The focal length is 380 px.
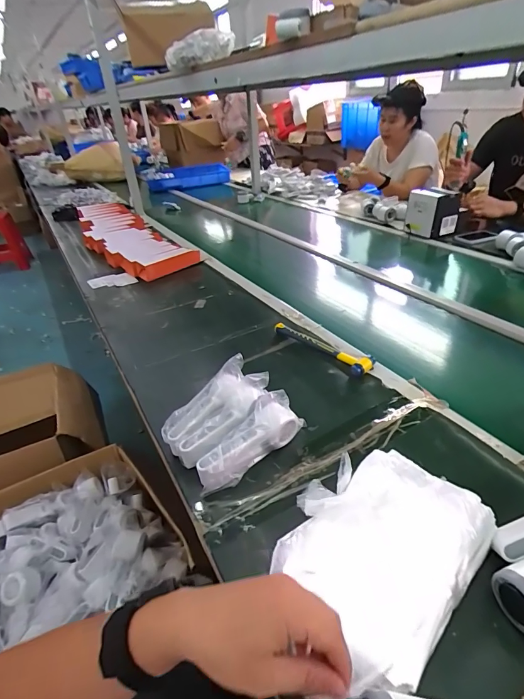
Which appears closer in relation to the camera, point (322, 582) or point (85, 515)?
point (322, 582)

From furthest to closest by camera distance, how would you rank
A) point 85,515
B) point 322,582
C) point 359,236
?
1. point 359,236
2. point 85,515
3. point 322,582

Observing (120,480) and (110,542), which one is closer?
(110,542)

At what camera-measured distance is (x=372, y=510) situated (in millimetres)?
428

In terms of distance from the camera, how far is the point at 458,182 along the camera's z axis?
134.2 cm

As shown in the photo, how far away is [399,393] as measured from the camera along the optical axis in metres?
0.678

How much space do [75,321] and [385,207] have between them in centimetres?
205.9

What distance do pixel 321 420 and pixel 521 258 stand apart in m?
0.863

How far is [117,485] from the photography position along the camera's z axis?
96.3cm

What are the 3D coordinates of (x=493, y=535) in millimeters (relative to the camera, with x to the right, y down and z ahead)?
(259, 209, 423)

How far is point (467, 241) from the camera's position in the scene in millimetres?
1292

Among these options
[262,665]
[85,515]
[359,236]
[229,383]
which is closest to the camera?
[262,665]

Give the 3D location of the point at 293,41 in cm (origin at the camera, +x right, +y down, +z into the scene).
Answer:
(5.3, -52.7, 64.8)

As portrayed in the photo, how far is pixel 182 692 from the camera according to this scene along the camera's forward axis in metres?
0.499

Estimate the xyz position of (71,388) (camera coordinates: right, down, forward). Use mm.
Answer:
(-676, 140, 1345)

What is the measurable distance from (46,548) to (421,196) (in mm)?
1475

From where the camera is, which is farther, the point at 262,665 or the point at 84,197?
the point at 84,197

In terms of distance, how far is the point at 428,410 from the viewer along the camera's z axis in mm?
616

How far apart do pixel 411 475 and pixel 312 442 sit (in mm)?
167

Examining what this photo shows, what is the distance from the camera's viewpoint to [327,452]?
22.66 inches

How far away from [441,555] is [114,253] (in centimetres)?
123.9

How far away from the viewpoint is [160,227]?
1.695 meters

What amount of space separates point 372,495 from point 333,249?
1927 mm
